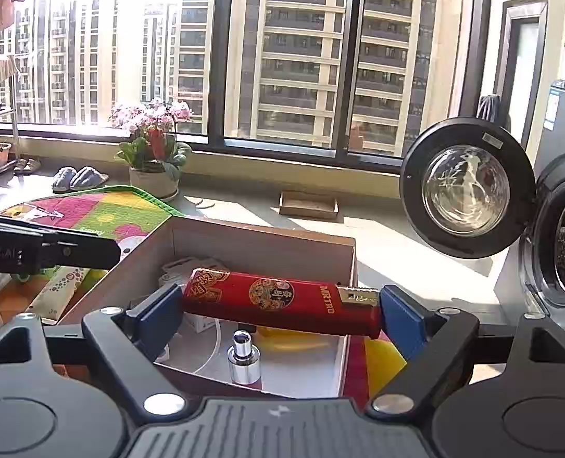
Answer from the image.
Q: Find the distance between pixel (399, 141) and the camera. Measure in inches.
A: From the lens, pixel (399, 141) is about 79.5 inches away.
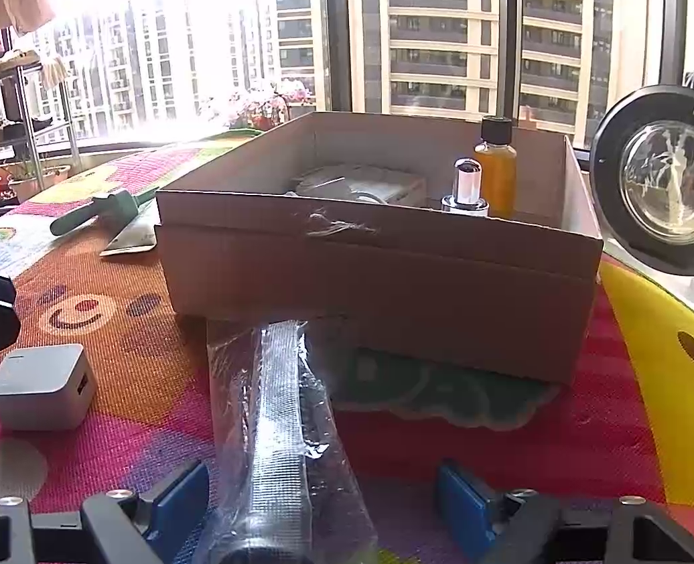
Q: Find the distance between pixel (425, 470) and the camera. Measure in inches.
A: From the lens, pixel (425, 470) is about 6.4 inches away.
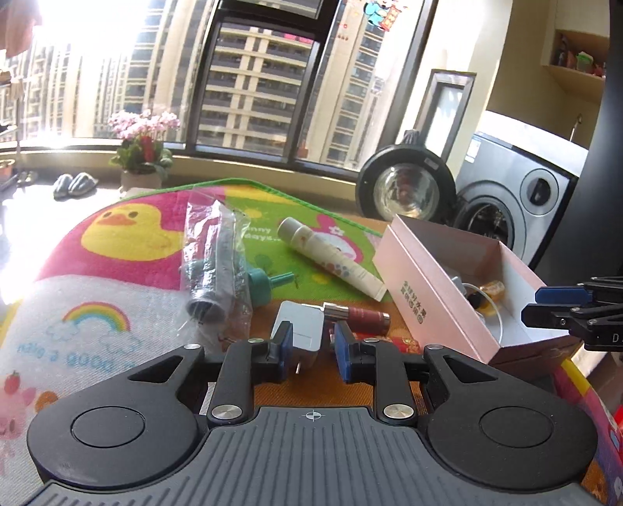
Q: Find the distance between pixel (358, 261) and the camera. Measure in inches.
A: From the lens, pixel (358, 261) is about 13.5 inches away.
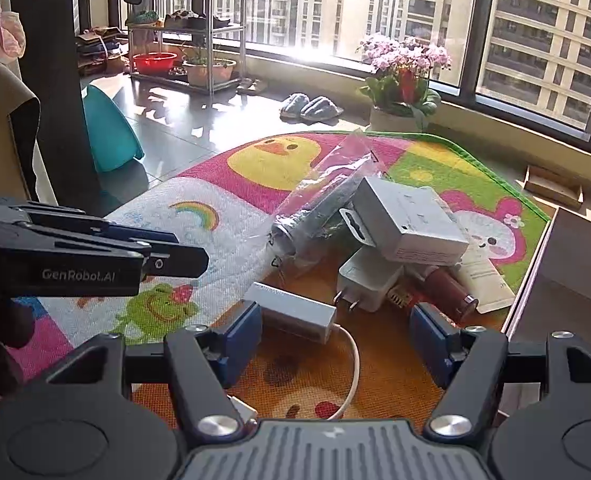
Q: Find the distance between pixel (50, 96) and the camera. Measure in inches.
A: From the lens, pixel (50, 96) is about 41.1 inches away.
